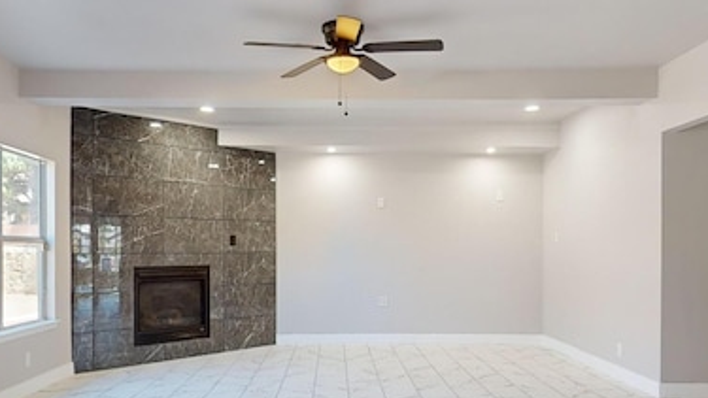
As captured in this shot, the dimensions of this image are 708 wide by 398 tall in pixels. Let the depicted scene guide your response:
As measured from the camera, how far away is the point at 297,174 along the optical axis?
786 centimetres

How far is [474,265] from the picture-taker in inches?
308

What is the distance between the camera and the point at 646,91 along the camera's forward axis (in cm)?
504

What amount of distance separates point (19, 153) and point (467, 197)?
5141 millimetres

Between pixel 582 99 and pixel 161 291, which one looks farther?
pixel 161 291

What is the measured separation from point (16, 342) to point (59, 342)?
28.8 inches

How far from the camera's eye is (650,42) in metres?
4.43

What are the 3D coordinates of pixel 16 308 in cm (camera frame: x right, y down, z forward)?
(-281, 91, 492)

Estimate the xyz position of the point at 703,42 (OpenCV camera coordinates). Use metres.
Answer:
(2.44, -1.09, 4.43)

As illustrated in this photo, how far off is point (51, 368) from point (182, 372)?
1180 millimetres

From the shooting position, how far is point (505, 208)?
790 cm

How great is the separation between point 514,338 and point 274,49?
505 cm

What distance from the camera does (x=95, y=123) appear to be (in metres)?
6.01

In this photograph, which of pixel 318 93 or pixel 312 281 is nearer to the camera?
pixel 318 93

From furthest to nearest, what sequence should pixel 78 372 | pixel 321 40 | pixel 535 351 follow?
pixel 535 351 > pixel 78 372 > pixel 321 40

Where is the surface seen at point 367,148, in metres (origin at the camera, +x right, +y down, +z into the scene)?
(0.15, -0.60, 7.39)

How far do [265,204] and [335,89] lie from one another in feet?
9.83

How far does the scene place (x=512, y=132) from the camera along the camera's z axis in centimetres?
724

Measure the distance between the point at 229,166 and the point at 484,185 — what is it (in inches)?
127

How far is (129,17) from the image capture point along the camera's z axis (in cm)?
389

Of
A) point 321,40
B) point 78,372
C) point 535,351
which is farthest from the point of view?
point 535,351

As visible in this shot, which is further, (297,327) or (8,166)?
(297,327)

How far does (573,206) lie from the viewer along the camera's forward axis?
684 cm
